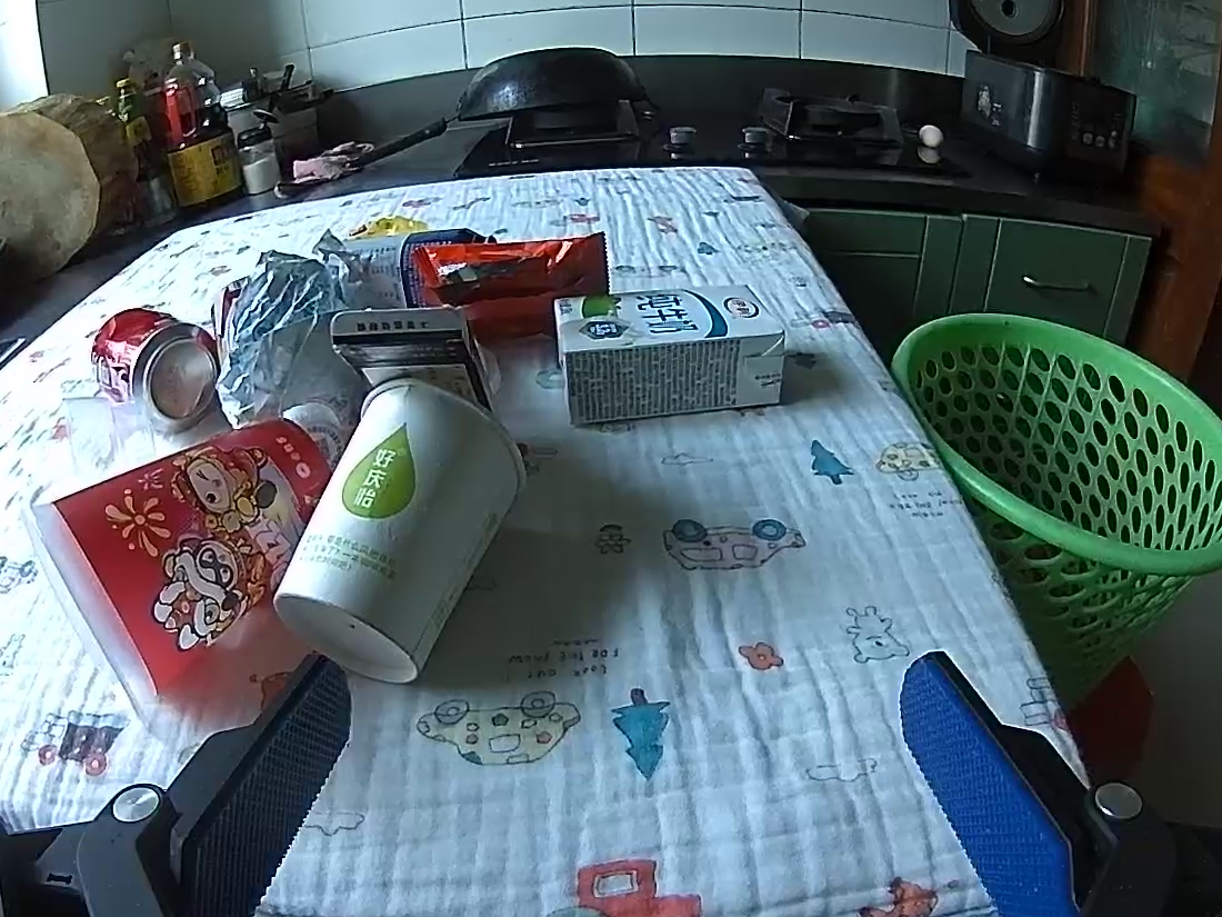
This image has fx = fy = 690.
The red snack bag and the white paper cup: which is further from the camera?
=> The red snack bag lies farther out.
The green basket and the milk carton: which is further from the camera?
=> The green basket lies farther out.
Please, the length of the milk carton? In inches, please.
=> close to 4.3in
